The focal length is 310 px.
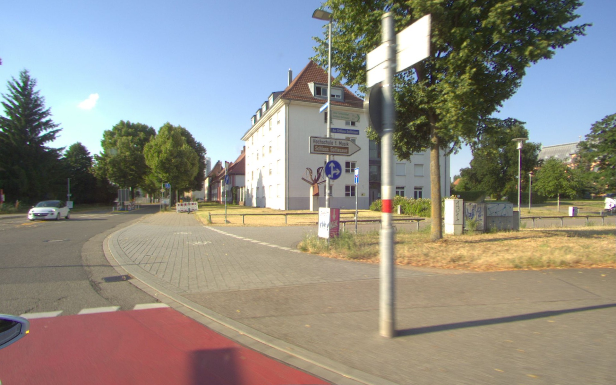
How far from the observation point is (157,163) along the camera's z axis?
39.1 meters

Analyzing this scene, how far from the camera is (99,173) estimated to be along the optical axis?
182 ft

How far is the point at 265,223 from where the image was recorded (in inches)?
779

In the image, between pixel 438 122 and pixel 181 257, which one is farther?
pixel 438 122

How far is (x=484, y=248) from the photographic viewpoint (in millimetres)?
9257

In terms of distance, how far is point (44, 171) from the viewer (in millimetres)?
43607

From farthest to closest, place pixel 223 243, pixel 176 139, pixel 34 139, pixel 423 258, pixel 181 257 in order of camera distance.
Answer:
pixel 34 139 > pixel 176 139 > pixel 223 243 > pixel 181 257 > pixel 423 258

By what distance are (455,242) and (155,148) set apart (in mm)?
39002

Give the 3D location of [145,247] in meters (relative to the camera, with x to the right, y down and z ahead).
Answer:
(-5.29, 1.52, 10.21)

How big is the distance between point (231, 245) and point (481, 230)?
9.73 m

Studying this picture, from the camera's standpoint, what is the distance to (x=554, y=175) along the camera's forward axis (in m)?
32.4

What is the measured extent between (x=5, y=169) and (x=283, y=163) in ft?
127

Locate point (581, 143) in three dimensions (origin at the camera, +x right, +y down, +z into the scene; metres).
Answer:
(50.96, -9.89, 58.81)

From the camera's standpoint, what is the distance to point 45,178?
4437 centimetres

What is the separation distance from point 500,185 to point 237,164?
5917cm

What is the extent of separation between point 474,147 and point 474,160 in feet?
224

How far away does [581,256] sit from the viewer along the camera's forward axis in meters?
7.22

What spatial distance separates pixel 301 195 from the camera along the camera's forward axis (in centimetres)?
3489

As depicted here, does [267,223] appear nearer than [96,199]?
Yes

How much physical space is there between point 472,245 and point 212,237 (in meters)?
9.40

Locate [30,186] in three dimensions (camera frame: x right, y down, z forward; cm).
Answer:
(-3712, -152, 4206)

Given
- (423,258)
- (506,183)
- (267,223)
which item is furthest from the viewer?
(506,183)

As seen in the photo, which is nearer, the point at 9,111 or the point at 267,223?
the point at 267,223
